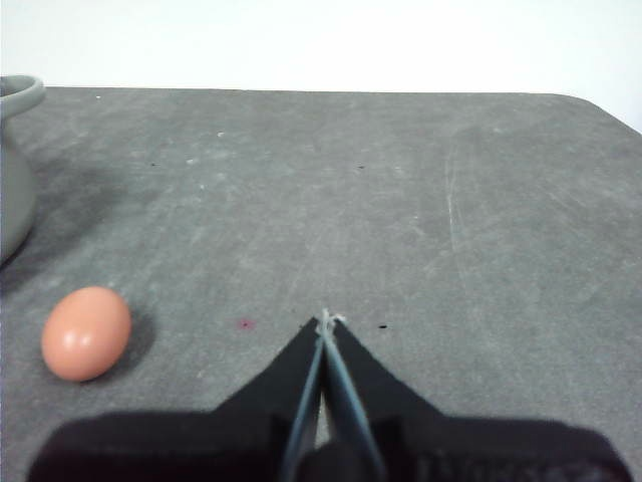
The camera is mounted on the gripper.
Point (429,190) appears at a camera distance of 448mm.
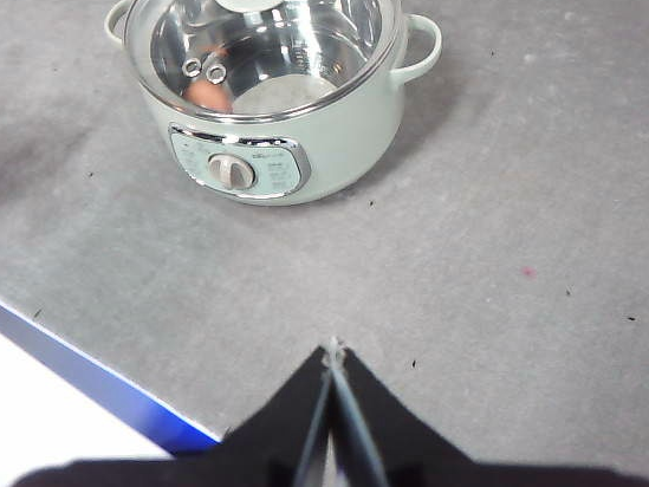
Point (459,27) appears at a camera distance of 619mm.
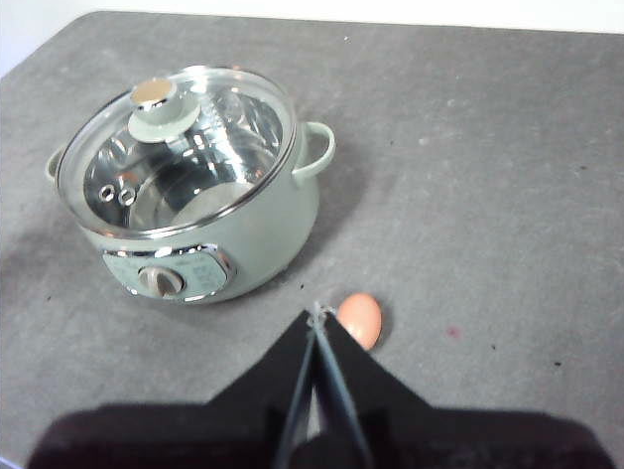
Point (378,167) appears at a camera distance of 555mm.
